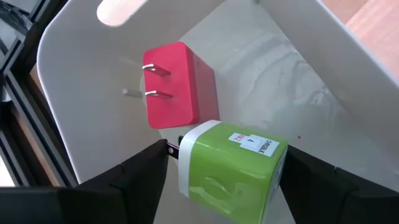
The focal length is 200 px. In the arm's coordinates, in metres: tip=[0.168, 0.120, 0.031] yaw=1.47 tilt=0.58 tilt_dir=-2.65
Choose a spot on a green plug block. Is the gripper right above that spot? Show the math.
Green plug block: pixel (230, 163)
Where the gripper would land: (220, 149)
Gap right in the picture ≈ 0.012 m
Gap up in the picture ≈ -0.003 m
Picture right, in the arm's axes = (cos(yaw), sin(yaw)) = (cos(1.47), sin(1.47)) = (0.101, 0.995)
Picture up, in the arm's axes = (-sin(yaw), cos(yaw)) = (-0.995, 0.101)
Move = gap right × picture right + gap up × picture up = 0.012 × (0.101, 0.995) + (-0.003) × (-0.995, 0.101) = (0.004, 0.012) m
Target = tip + move = (0.168, 0.120) + (0.004, 0.012) = (0.172, 0.132) m
Length of the move = √(0.004² + 0.012²) = 0.013 m
Lined up (within 0.02 m)? 0.013 < 0.02, so yes
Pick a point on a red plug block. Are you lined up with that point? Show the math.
Red plug block: pixel (171, 85)
Where the gripper would land: (220, 149)
Gap right in the picture ≈ -0.025 m
Gap up in the picture ≈ 0.035 m
Picture right, in the arm's axes = (cos(yaw), sin(yaw)) = (cos(1.47), sin(1.47)) = (0.101, 0.995)
Picture up, in the arm's axes = (-sin(yaw), cos(yaw)) = (-0.995, 0.101)
Move = gap right × picture right + gap up × picture up = -0.025 × (0.101, 0.995) + 0.035 × (-0.995, 0.101) = (-0.037, -0.021) m
Target = tip + move = (0.168, 0.120) + (-0.037, -0.021) = (0.131, 0.099) m
Length of the move = √((-0.037)² + (-0.021)²) = 0.043 m
Lined up (within 0.02 m)? 0.043 ≥ 0.02, so no
